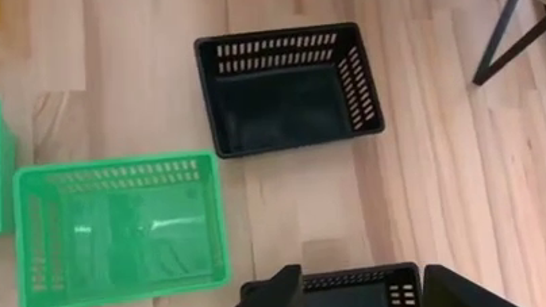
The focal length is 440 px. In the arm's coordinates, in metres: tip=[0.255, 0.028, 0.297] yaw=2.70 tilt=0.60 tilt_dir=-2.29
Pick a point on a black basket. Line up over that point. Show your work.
Black basket: at (287, 79)
Where the gripper would land: (275, 296)
Error right in the picture ≈ 0.004 m
Error up in the picture ≈ 0.221 m
Picture right, in the arm's axes = (cos(yaw), sin(yaw)) = (cos(2.70), sin(2.70)) = (-0.904, 0.427)
Picture up, in the arm's axes = (-sin(yaw), cos(yaw)) = (-0.427, -0.904)
Move = error right · picture right + error up · picture up = 0.004 · (-0.904, 0.427) + 0.221 · (-0.427, -0.904) = (-0.098, -0.198) m
New position = tip + move = (0.255, 0.028) + (-0.098, -0.198) = (0.157, -0.170) m
Length of the move = √((-0.098)² + (-0.198)²) = 0.221 m
Lined up before the move (within 0.02 m)? 0.221 ≥ 0.02, so no
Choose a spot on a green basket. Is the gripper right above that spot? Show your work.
Green basket: at (122, 222)
Where the gripper would land: (275, 296)
Error right in the picture ≈ -0.141 m
Error up in the picture ≈ 0.064 m
Picture right, in the arm's axes = (cos(yaw), sin(yaw)) = (cos(2.70), sin(2.70)) = (-0.904, 0.427)
Picture up, in the arm's axes = (-sin(yaw), cos(yaw)) = (-0.427, -0.904)
Move = error right · picture right + error up · picture up = -0.141 · (-0.904, 0.427) + 0.064 · (-0.427, -0.904) = (0.100, -0.118) m
New position = tip + move = (0.255, 0.028) + (0.100, -0.118) = (0.355, -0.090) m
Length of the move = √(0.100² + (-0.118)²) = 0.155 m
Lined up (within 0.02 m)? 0.155 ≥ 0.02, so no
